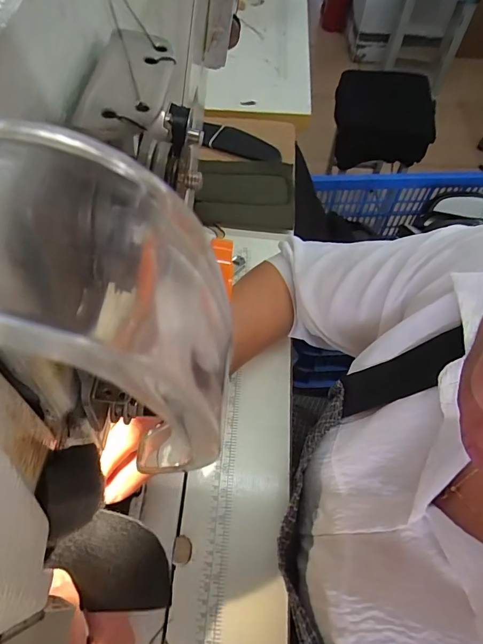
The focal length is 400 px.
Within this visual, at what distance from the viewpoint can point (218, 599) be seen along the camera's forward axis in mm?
375

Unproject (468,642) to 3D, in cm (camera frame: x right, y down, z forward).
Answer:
(11.2, 15.8, 19.7)

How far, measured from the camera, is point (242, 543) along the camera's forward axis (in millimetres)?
400

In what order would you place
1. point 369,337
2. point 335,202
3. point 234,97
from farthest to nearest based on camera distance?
point 335,202 → point 234,97 → point 369,337

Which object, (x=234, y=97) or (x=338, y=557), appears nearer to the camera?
(x=338, y=557)

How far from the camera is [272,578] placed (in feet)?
1.261

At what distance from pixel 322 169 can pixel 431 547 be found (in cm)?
183.1

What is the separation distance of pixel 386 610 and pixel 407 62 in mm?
2321

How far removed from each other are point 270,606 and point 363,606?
158 mm

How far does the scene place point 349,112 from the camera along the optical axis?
50.57 inches

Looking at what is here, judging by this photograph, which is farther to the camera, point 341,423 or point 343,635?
point 341,423

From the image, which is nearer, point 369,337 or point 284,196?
point 369,337

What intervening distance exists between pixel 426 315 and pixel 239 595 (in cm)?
30.8

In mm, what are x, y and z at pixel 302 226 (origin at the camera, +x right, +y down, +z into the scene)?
(129, -201, 847)

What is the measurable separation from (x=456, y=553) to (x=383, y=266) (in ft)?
0.716

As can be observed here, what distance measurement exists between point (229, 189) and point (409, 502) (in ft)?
1.627

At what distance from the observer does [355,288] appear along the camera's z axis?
1.216 ft

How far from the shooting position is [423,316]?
29.6 centimetres

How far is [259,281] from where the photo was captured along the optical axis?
0.435 meters

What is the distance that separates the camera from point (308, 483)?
33.9 cm

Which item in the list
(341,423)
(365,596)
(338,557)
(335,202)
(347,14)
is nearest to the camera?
(365,596)

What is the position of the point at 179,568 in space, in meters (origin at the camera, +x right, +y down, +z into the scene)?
(-0.059, 0.237, 0.385)

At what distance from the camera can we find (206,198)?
60.7 centimetres
